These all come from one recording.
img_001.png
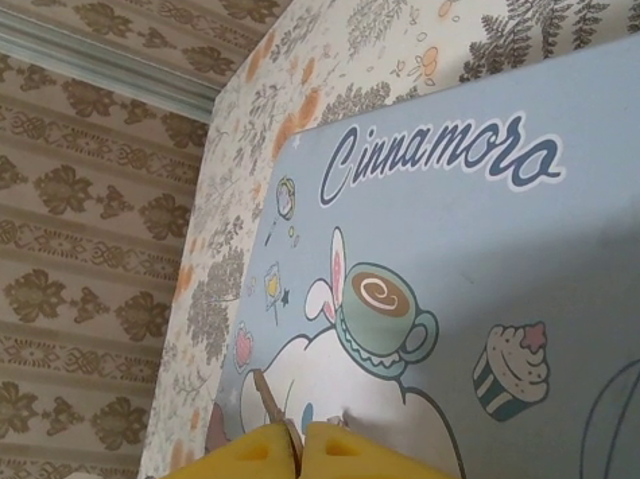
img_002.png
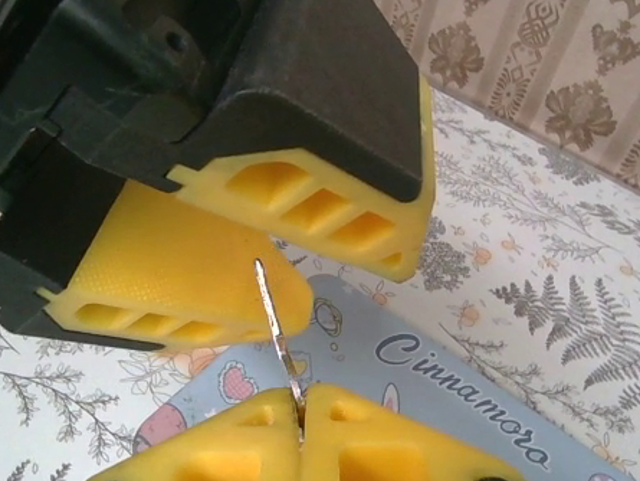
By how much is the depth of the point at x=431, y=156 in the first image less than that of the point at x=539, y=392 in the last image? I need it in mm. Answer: 230 mm
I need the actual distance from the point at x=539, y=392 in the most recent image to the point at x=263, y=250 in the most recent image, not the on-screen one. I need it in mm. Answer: 268 mm
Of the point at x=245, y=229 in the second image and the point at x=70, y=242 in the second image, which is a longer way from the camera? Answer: The point at x=245, y=229 in the second image
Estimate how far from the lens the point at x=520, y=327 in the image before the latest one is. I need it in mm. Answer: 87 mm
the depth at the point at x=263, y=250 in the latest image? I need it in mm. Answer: 142 mm
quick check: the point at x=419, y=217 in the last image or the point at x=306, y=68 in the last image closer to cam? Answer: The point at x=306, y=68 in the last image
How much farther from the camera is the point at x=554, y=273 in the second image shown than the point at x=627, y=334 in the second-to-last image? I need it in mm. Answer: 347 mm
